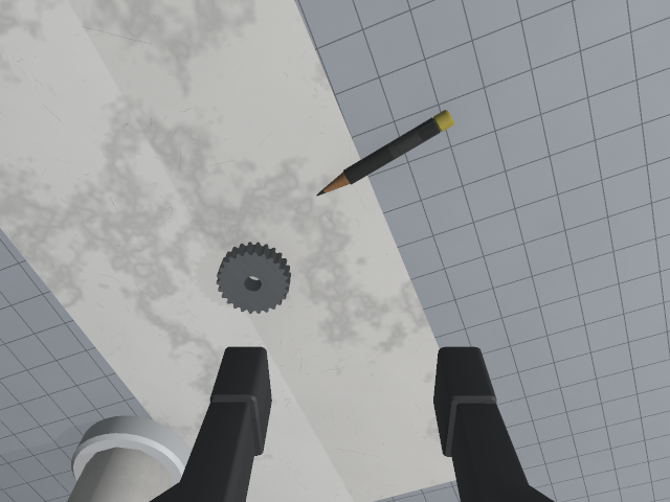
### how far forward must the claw go to be level with the point at (478, 141)
Measure in centimetres.
20.6

### Are the gripper and the pen at (392, 151) aligned to within 1.5 centimeters? Yes or no?
no

### Along the approach axis, how far is the pen at (392, 151) ahead of the jaws (centimetres)?
19.6

